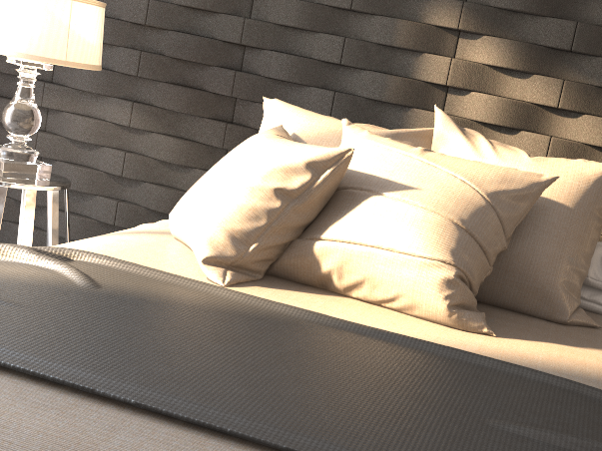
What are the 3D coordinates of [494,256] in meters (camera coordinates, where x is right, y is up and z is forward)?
(0.49, -0.08, 2.21)

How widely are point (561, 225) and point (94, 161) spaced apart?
201 centimetres

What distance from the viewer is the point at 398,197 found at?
218cm

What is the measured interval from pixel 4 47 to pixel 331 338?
165 cm

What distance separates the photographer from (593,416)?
63.0 inches

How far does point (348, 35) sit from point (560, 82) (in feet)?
2.60

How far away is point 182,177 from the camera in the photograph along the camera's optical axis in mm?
3498

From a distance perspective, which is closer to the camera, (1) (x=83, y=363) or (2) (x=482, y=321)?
(1) (x=83, y=363)

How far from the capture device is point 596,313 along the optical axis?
8.34ft

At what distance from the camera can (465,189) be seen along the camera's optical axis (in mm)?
2189

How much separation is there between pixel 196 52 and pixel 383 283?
63.1 inches

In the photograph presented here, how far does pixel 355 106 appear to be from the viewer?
126 inches

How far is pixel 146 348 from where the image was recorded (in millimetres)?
1573

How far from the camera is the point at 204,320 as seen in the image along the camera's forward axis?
1766 mm

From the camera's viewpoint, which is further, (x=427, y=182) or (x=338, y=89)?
(x=338, y=89)

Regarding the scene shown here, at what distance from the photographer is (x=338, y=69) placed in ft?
10.6

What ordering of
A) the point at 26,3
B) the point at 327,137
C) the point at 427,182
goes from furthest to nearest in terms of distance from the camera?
the point at 26,3, the point at 327,137, the point at 427,182

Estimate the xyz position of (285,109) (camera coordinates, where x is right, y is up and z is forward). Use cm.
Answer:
(-5, 36, 277)

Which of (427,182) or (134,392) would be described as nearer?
(134,392)

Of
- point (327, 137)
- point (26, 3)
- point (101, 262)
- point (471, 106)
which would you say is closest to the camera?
point (101, 262)

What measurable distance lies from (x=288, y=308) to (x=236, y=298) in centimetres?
12

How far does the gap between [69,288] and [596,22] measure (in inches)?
78.5

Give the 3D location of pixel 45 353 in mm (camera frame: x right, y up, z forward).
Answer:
(-417, -211, 1498)
